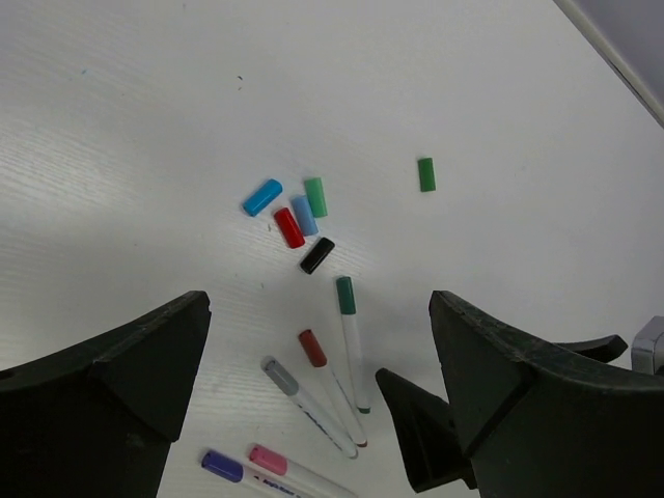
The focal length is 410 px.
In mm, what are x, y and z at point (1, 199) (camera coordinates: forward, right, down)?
(220, -183, -30)

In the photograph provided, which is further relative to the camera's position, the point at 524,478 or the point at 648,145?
the point at 648,145

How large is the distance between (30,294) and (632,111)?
0.707 m

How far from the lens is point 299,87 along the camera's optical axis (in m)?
0.304

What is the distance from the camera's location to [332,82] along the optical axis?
318 millimetres

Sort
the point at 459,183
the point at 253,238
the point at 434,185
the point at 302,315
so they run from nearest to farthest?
1. the point at 253,238
2. the point at 302,315
3. the point at 434,185
4. the point at 459,183

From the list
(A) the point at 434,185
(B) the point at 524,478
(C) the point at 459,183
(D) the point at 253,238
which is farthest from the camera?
(C) the point at 459,183

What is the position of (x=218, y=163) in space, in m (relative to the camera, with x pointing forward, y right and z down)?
(0.278, -0.080, -0.063)

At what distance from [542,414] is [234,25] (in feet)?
0.973

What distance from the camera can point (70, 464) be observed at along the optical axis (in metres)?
0.073

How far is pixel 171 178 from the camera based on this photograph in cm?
26.4

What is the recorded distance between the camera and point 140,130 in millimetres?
252

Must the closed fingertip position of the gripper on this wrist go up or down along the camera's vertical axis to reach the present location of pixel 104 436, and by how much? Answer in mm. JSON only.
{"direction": "down", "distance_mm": 21}

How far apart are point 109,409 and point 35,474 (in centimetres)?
1.9

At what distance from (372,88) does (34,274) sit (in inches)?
10.82

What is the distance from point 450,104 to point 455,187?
0.078 metres

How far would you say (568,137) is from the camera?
484 mm

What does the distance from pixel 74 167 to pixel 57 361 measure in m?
0.194

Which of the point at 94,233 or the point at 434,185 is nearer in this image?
the point at 94,233

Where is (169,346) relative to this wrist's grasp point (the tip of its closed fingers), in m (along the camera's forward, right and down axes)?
(-0.034, -0.041, 0.010)

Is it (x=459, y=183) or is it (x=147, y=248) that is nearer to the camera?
(x=147, y=248)

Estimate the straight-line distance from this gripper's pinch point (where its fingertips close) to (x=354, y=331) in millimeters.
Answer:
202

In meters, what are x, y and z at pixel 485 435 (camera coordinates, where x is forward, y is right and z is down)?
(0.098, 0.037, 0.044)

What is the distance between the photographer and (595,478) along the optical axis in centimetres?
6.2

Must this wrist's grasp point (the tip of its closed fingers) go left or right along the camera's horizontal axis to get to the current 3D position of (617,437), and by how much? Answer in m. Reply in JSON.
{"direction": "right", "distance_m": 0.044}

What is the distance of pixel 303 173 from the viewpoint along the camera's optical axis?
0.311 metres

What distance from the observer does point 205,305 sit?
14.9cm
